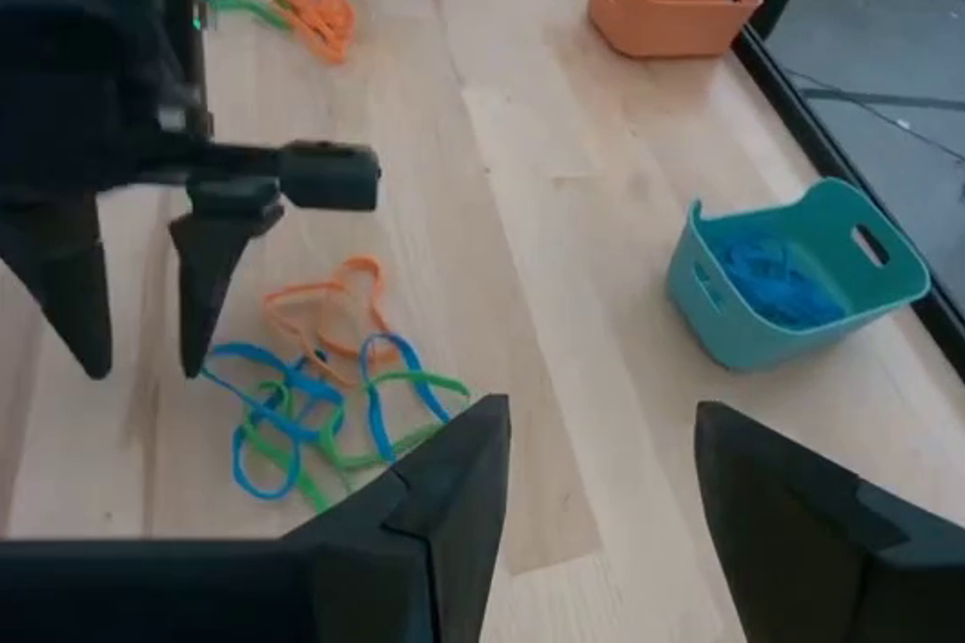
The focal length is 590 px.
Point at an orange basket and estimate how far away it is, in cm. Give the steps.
Pixel: (661, 22)
Edges: (594, 22), (745, 22)
Span in the image = 745 − 594 = 151 px
Real span ≈ 14.3 cm
Depth = focal length × real span ÷ span in the image = 590 × 14.3 ÷ 151 = 55.9 cm
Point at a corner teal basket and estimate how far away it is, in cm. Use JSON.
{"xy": [814, 224], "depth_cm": 42.5}
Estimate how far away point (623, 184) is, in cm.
43.5
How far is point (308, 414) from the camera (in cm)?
27.8
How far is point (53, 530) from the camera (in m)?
0.227
